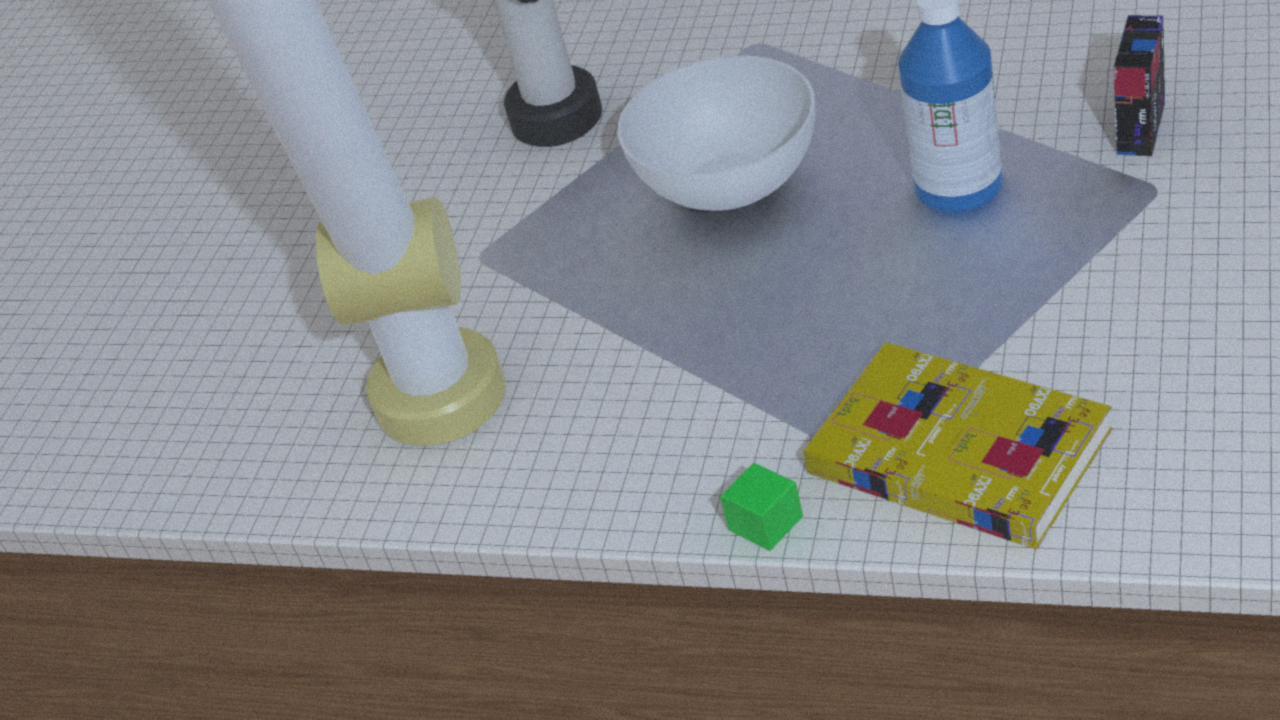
the cube at pixel <761, 506> z distance from camera	4.1 ft
the bowl at pixel <719, 130> distance from viewpoint	5.3 ft
the box at pixel <1139, 85> observed depth	4.7 ft
distance camera to the spot at pixel <537, 354>	4.8 ft
